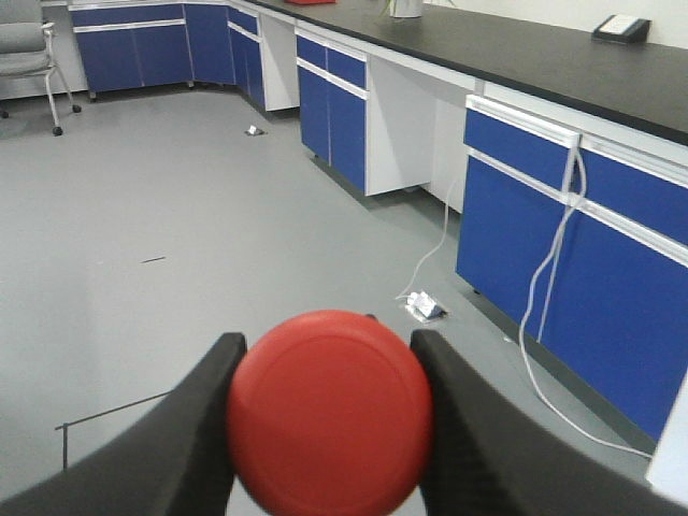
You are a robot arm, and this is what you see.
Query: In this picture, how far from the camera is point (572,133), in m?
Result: About 1.122 metres
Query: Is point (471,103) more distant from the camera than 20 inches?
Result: Yes
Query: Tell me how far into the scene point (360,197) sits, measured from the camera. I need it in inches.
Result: About 96.6 inches
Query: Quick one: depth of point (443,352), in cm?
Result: About 10.4 centimetres
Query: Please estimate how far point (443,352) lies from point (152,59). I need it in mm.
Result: About 4421 millimetres
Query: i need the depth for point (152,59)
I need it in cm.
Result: About 407.4 centimetres
